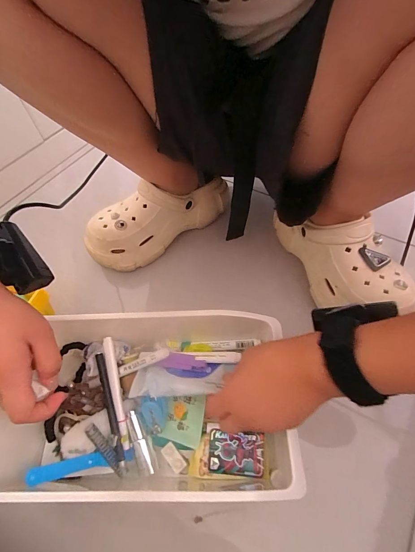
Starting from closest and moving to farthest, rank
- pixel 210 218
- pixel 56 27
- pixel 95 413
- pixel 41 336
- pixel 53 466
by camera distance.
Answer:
pixel 56 27, pixel 41 336, pixel 53 466, pixel 95 413, pixel 210 218

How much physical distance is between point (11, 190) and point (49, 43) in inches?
18.00

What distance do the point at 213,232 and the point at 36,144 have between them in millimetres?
420

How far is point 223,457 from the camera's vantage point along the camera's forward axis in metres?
0.30

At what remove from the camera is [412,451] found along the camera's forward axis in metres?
0.33

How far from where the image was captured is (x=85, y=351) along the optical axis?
14.15 inches

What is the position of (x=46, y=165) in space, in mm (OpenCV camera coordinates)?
(-352, -243, 613)

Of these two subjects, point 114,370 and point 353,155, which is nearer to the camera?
point 353,155

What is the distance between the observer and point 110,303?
51.0cm

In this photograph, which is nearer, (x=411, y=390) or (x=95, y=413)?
(x=411, y=390)

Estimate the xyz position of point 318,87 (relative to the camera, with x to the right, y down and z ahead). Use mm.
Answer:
(89, -152, 225)

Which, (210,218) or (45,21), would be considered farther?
(210,218)

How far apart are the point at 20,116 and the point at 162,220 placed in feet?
1.27

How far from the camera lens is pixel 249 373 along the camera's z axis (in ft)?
0.78

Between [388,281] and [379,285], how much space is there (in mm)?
12

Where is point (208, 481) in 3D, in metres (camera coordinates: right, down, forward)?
(0.001, 0.217, 0.296)

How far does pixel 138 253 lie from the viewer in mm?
454

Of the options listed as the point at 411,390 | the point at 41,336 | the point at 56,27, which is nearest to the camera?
the point at 411,390

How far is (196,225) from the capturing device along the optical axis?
498 mm

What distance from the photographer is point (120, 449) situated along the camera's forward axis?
306 millimetres

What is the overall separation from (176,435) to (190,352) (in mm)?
95

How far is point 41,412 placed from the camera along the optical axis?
0.24m

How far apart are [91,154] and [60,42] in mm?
501
